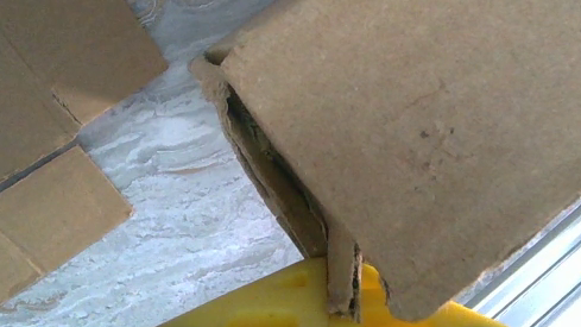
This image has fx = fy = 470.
How far is the box seen at column 434, row 96 from my fingertips (meters)?
0.05 meters

